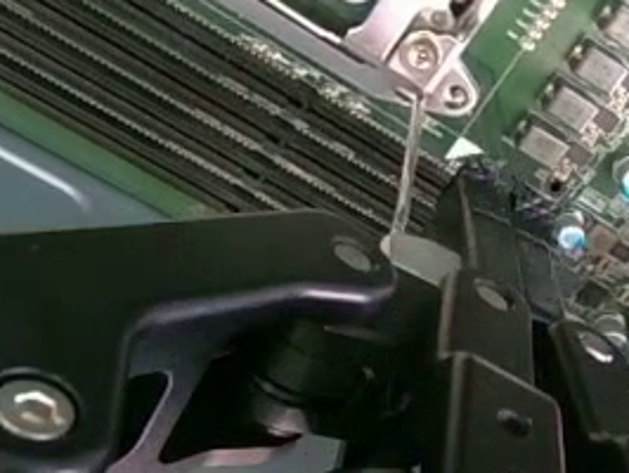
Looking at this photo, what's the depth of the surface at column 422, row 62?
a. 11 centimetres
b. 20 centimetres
b
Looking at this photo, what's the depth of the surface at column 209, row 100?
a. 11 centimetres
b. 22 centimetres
b
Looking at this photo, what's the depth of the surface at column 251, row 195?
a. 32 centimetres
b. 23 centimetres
b
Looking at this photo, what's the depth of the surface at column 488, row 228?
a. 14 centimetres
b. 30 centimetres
a
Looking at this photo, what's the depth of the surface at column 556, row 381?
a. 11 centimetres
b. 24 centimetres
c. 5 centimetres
a
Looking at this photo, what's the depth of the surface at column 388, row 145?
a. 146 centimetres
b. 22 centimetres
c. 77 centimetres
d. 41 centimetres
b
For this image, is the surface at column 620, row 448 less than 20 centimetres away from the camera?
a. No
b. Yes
b
